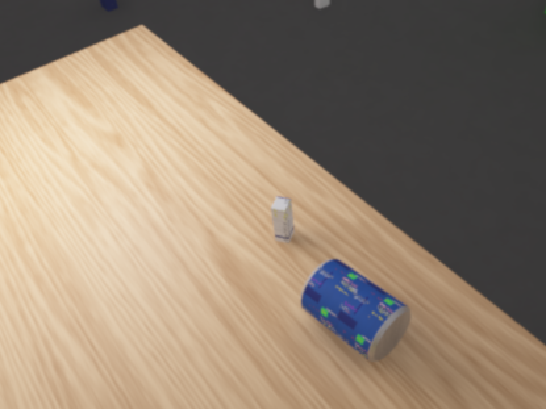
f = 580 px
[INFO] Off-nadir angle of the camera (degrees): 45°
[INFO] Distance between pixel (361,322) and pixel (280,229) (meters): 0.202 m
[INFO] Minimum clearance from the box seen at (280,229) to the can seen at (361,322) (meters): 0.096 m
